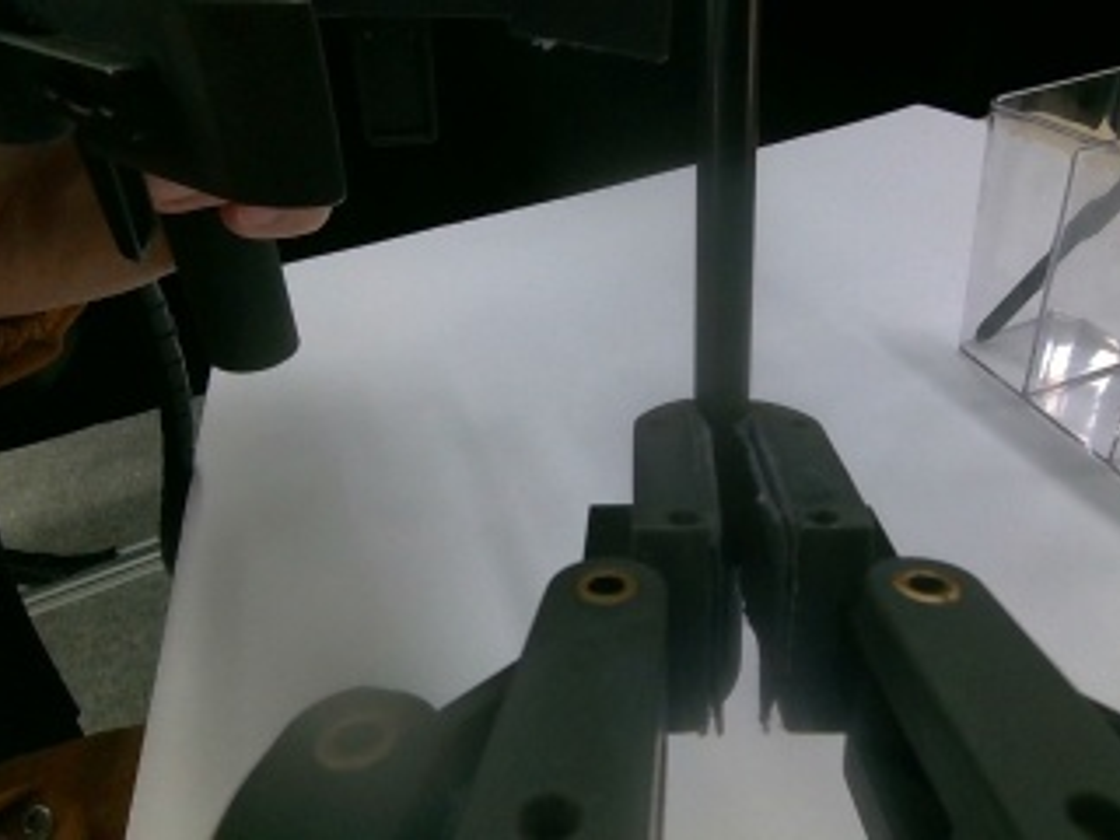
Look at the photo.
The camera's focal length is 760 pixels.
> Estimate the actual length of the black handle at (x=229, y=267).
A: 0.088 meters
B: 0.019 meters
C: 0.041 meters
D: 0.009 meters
C
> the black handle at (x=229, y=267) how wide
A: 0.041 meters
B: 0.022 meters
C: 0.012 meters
B
